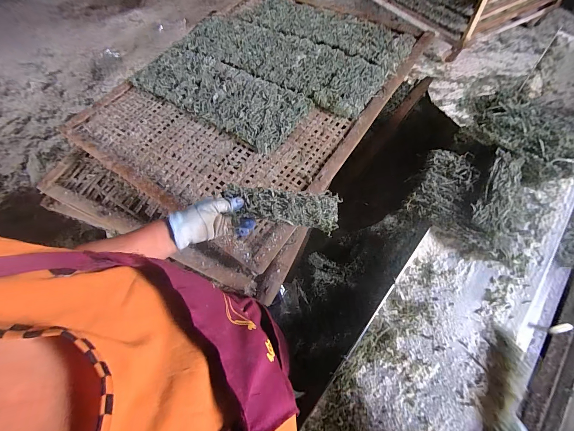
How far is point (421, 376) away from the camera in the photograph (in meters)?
0.480

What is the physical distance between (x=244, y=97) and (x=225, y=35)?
358mm

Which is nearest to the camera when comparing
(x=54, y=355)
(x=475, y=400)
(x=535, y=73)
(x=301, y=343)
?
(x=54, y=355)

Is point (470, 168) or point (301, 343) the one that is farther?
point (301, 343)

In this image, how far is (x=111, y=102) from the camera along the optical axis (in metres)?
0.938

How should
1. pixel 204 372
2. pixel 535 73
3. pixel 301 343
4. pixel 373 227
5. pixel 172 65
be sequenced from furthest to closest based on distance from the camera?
1. pixel 373 227
2. pixel 301 343
3. pixel 172 65
4. pixel 535 73
5. pixel 204 372

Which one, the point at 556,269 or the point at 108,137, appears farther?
the point at 108,137

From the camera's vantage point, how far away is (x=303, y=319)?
4.222 ft

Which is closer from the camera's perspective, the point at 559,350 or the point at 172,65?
the point at 559,350

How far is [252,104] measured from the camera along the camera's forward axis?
0.837 meters

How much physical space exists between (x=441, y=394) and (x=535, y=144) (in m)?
0.565

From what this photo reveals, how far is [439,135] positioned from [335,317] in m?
0.848

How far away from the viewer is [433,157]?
65.1cm

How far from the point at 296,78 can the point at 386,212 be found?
48.9 centimetres

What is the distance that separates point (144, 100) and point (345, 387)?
97.5 centimetres

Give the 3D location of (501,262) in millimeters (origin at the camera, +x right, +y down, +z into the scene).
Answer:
(424, 92, 565)

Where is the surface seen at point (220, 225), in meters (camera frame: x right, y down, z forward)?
(-0.130, 0.020, 0.558)

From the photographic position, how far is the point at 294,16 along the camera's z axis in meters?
1.077

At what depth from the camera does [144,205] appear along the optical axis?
77.9 cm

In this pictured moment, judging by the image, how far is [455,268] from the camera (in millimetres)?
570

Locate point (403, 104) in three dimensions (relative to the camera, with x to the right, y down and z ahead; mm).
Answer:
(396, -377, 970)

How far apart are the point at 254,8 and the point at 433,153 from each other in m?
0.961

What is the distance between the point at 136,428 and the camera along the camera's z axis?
181mm
